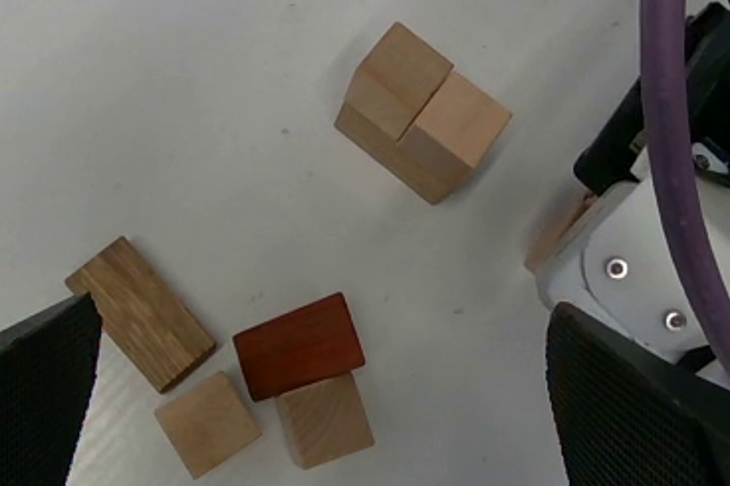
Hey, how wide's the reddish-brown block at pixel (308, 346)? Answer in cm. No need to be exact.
3
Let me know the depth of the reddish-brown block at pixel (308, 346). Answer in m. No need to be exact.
0.31
